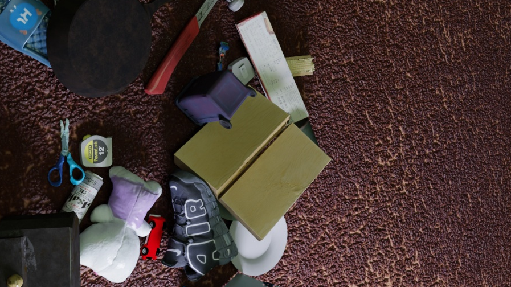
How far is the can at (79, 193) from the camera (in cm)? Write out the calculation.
Endpoints: (91, 172), (68, 212)
True size: about 8.9 cm
Size in pixels = sqrt((91 - 68)^2 + (212 - 172)^2) = 46 px
Focal length: about 520 px
Distance from the camera = focal length * true size / size in pixels = 520 * 8.9 / 46 = 100.6 cm
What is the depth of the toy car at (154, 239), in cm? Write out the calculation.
Endpoints: (158, 215), (147, 259)
True size: about 9.4 cm
Size in pixels = sqrt((158 - 147)^2 + (259 - 215)^2) = 45 px
Distance from the camera = focal length * true size / size in pixels = 520 * 9.4 / 45 = 108.6 cm
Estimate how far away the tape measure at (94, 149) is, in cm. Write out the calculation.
Endpoints: (96, 134), (96, 167)
True size: about 6.4 cm
Size in pixels = 167 - 134 = 33 px
Distance from the camera = focal length * true size / size in pixels = 520 * 6.4 / 33 = 100.8 cm
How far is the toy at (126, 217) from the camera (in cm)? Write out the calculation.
Endpoints: (141, 178), (97, 274)
True size: about 20.7 cm
Size in pixels = sqrt((141 - 97)^2 + (274 - 178)^2) = 106 px
Distance from the camera = focal length * true size / size in pixels = 520 * 20.7 / 106 = 101.5 cm
